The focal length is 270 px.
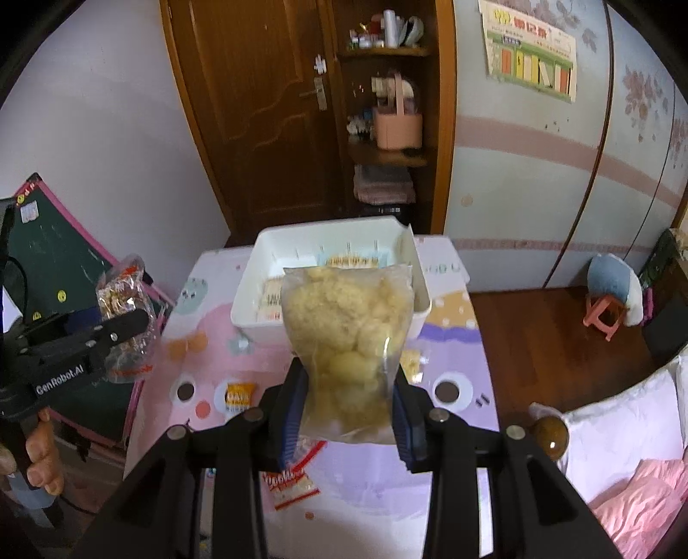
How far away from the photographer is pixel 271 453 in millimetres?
64

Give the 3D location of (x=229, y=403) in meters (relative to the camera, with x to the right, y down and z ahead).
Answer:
(-0.184, 0.172, 0.364)

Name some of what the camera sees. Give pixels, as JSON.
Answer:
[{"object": "bed", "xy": [624, 452]}]

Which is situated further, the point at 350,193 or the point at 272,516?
the point at 350,193

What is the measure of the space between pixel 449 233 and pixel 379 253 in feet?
1.944

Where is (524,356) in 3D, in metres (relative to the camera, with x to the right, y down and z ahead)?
(0.864, 0.291, 1.026)

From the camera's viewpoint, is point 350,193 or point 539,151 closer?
point 539,151

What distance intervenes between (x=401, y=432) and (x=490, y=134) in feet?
3.132

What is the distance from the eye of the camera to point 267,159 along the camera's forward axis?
1377mm

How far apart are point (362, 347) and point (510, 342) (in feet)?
4.235

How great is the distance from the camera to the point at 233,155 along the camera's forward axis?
4.386ft

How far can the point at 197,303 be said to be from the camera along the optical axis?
54.2cm

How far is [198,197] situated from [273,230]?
3.907ft

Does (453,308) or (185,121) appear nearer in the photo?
(453,308)

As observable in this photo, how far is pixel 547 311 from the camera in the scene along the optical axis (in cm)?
116.5

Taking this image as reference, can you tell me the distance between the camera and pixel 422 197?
1022mm

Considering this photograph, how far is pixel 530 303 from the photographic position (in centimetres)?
121.1

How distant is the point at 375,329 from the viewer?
99mm
